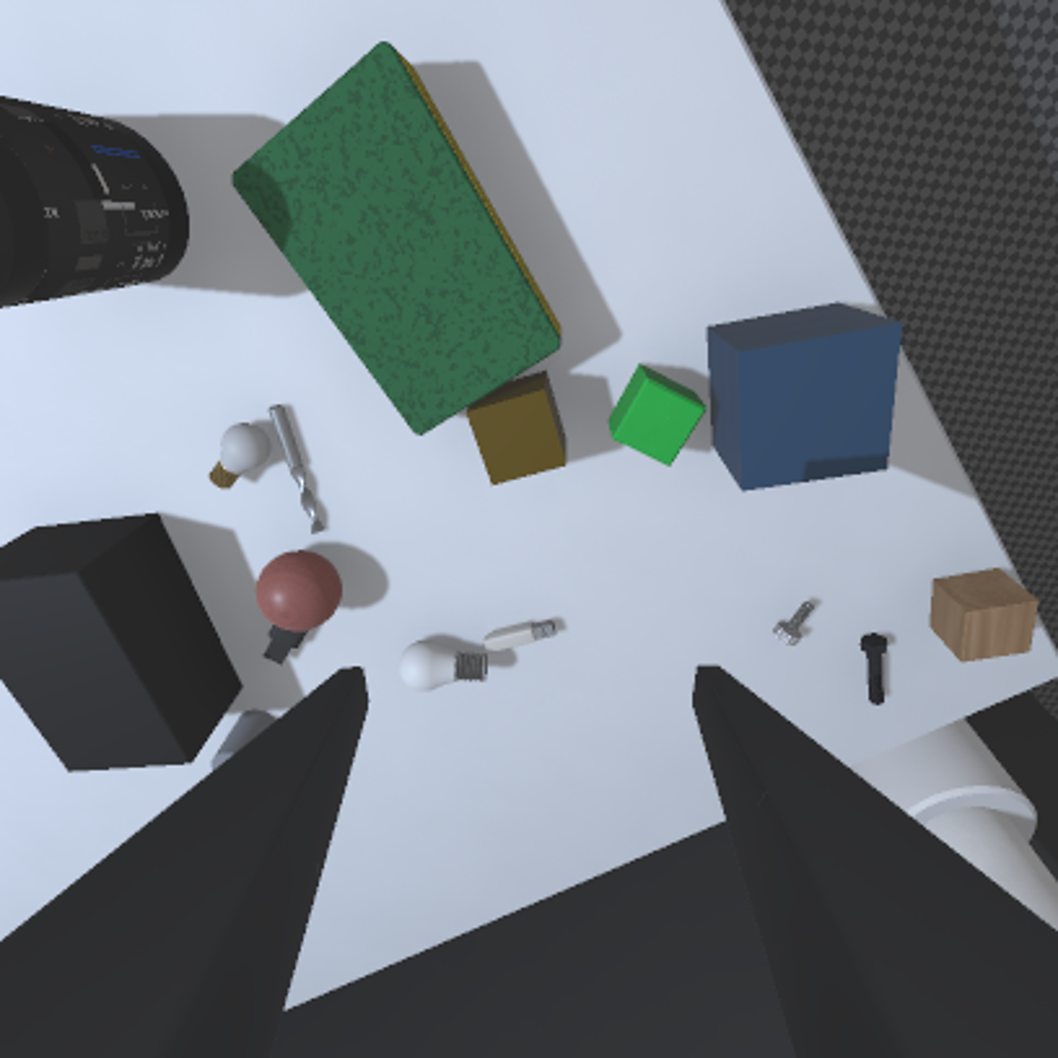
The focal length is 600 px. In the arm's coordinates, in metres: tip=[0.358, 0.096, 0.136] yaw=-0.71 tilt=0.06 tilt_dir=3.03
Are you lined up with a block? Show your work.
Block: at (519, 429)
Going straight down, the gripper lands at: (548, 414)
Error right in the picture ~ -0.012 m
Error up in the picture ~ -0.006 m
Picture right, in the arm's axes = (cos(yaw), sin(yaw)) = (cos(-0.71), sin(-0.71)) = (0.758, -0.652)
Picture up, in the arm's axes = (-sin(yaw), cos(yaw)) = (0.652, 0.758)
Move = error right * picture right + error up * picture up = -0.012 * (0.758, -0.652) + (-0.006) * (0.652, 0.758) = (-0.013, 0.003) m
Target = tip + move = (0.358, 0.096) + (-0.013, 0.003) = (0.345, 0.099) m
Distance to move = sqrt((-0.013)**2 + 0.003**2) = 0.013 m
Lined up (within 0.02 m)? 0.013 < 0.02, so yes
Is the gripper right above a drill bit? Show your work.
Drill bit: at (294, 462)
Going straight down, the gripper lands at: (548, 414)
Error right in the picture ~ -0.126 m
Error up in the picture ~ -0.034 m
Picture right, in the arm's axes = (cos(yaw), sin(yaw)) = (cos(-0.71), sin(-0.71)) = (0.758, -0.652)
Picture up, in the arm's axes = (-sin(yaw), cos(yaw)) = (0.652, 0.758)
Move = error right * picture right + error up * picture up = -0.126 * (0.758, -0.652) + (-0.034) * (0.652, 0.758) = (-0.118, 0.056) m
Target = tip + move = (0.358, 0.096) + (-0.118, 0.056) = (0.240, 0.152) m
Distance to move = sqrt((-0.118)**2 + 0.056**2) = 0.131 m
Lined up (within 0.02 m)? 0.131 >= 0.02, so no
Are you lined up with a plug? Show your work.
Plug: at (519, 634)
Going straight down, the gripper lands at: (548, 414)
Error right in the picture ~ -0.015 m
Error up in the picture ~ -0.134 m
Picture right, in the arm's axes = (cos(yaw), sin(yaw)) = (cos(-0.71), sin(-0.71)) = (0.758, -0.652)
Picture up, in the arm's axes = (-sin(yaw), cos(yaw)) = (0.652, 0.758)
Move = error right * picture right + error up * picture up = -0.015 * (0.758, -0.652) + (-0.134) * (0.652, 0.758) = (-0.099, -0.092) m
Target = tip + move = (0.358, 0.096) + (-0.099, -0.092) = (0.259, 0.004) m
Distance to move = sqrt((-0.099)**2 + (-0.092)**2) = 0.135 m
Lined up (within 0.02 m)? 0.135 >= 0.02, so no
